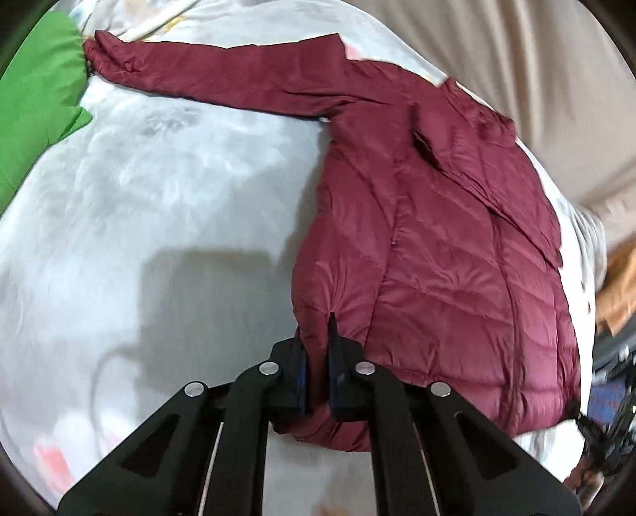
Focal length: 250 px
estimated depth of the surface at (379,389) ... 6 cm
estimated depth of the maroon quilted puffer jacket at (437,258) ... 19 cm
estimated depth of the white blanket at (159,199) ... 17 cm
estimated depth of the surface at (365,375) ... 7 cm
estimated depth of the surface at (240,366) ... 14 cm
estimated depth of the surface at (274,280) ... 17 cm
